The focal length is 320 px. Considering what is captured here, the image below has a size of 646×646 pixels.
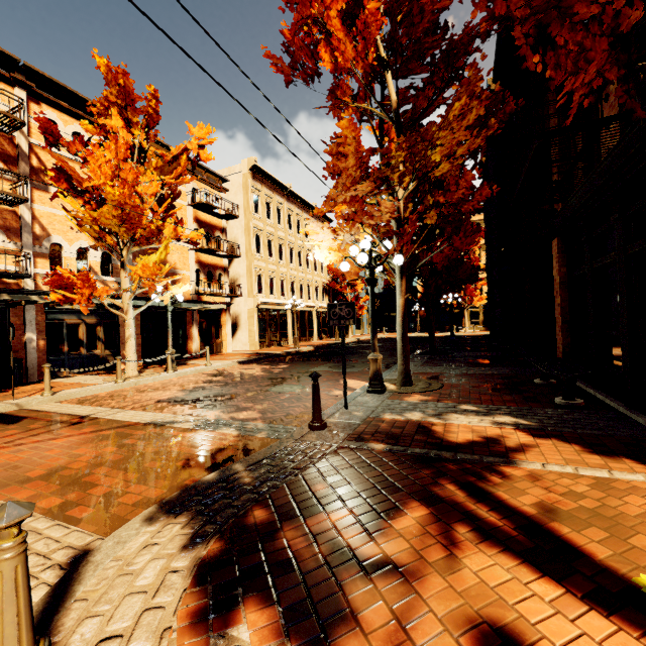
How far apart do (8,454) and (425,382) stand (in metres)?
8.15

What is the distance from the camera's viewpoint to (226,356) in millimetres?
18812

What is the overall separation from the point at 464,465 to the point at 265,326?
22.0 m

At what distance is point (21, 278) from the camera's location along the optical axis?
11.5 m

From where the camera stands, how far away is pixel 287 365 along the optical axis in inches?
560

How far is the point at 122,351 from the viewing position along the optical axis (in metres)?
15.4

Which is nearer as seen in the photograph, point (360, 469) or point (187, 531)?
point (187, 531)

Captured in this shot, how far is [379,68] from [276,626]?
812cm

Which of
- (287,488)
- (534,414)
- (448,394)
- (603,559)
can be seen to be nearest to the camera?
(603,559)

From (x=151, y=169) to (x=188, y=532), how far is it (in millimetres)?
12497

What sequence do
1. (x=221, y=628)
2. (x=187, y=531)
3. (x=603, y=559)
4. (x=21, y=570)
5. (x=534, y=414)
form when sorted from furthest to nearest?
(x=534, y=414)
(x=187, y=531)
(x=603, y=559)
(x=221, y=628)
(x=21, y=570)

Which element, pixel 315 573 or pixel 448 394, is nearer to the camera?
pixel 315 573

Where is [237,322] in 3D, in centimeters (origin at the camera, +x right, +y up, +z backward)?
(-628, 4, -2380)

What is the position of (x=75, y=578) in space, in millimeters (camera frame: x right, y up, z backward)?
(-1735, -1792, -2262)

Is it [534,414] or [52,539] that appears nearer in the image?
[52,539]

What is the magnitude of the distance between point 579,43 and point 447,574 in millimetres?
4132

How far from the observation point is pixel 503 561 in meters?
2.14

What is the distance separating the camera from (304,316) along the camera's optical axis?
31.0 m

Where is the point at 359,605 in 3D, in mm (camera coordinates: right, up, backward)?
(222, -1703, -1949)

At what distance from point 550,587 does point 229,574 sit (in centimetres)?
205

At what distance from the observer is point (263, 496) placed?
3.24 metres

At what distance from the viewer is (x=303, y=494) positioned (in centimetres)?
321

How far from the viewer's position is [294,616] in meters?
1.93
